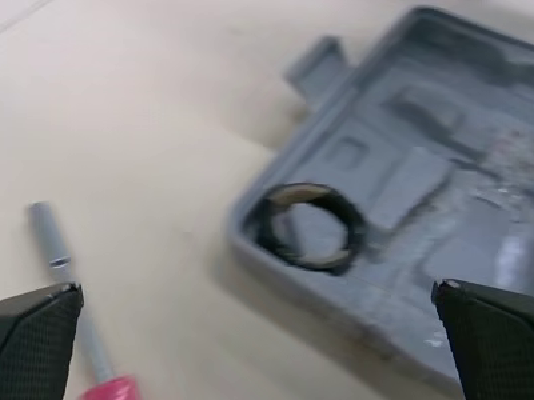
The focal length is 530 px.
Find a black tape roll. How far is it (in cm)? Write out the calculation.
Position in the image: (283, 196)
Opposite edges: (256, 212), (363, 239)
Apparent span = √((363 - 256)² + (239 - 212)²) = 110 px
Actual span ≈ 4.4 cm
Distance from the camera = focal length · actual span / apparent span = 530 · 4.4 / 110 = 21.2 cm
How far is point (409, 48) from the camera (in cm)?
28.6
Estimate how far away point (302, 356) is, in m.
0.195
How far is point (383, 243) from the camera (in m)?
0.214
